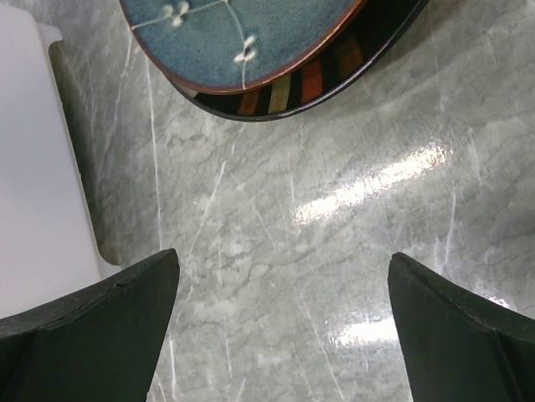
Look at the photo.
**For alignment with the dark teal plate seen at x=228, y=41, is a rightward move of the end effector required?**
No

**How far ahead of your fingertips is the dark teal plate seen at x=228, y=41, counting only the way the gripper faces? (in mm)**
112 mm

